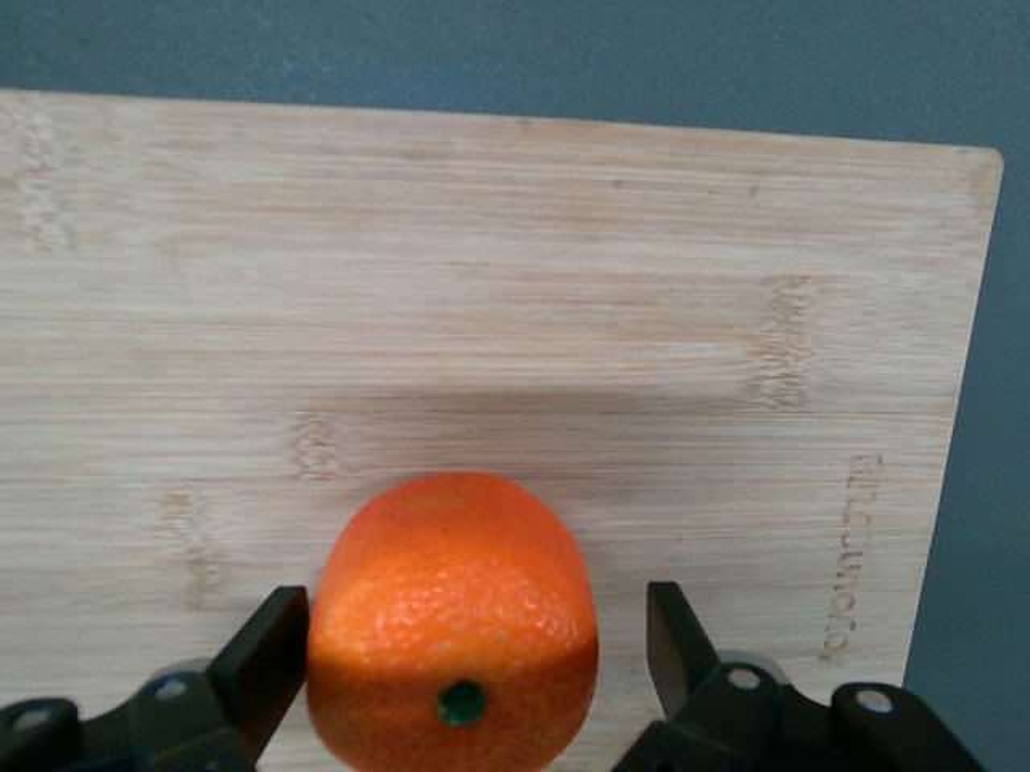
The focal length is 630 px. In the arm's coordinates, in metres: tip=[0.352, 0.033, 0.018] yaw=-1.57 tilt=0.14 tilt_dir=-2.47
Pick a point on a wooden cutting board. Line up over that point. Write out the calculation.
Wooden cutting board: pixel (277, 312)
Spot straight below the gripper: (480, 628)
Gap right in the picture: about -0.047 m
Gap up in the picture: about 0.084 m
Picture right, in the arm's axes = (cos(yaw), sin(yaw)) = (cos(-1.57), sin(-1.57)) = (0.001, -1.000)
Picture up, in the arm's axes = (-sin(yaw), cos(yaw)) = (1.000, 0.001)
Move = gap right * picture right + gap up * picture up = -0.047 * (0.001, -1.000) + 0.084 * (1.000, 0.001) = (0.084, 0.047) m
New position = tip + move = (0.352, 0.033) + (0.084, 0.047) = (0.436, 0.080) m
Distance to move = sqrt(0.084^2 + 0.047^2) = 0.096 m
Lined up before the move (within 0.02 m)? 0.096 >= 0.02, so no
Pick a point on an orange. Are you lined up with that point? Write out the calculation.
Orange: pixel (453, 639)
Spot straight below the gripper: (480, 628)
Gap right in the picture: about -0.005 m
Gap up in the picture: about 0.026 m
Picture right, in the arm's axes = (cos(yaw), sin(yaw)) = (cos(-1.57), sin(-1.57)) = (0.001, -1.000)
Picture up, in the arm's axes = (-sin(yaw), cos(yaw)) = (1.000, 0.001)
Move = gap right * picture right + gap up * picture up = -0.005 * (0.001, -1.000) + 0.026 * (1.000, 0.001) = (0.026, 0.005) m
New position = tip + move = (0.352, 0.033) + (0.026, 0.005) = (0.378, 0.038) m
Distance to move = sqrt(0.026^2 + 0.005^2) = 0.026 m
Lined up (within 0.02 m)? 0.026 >= 0.02, so no
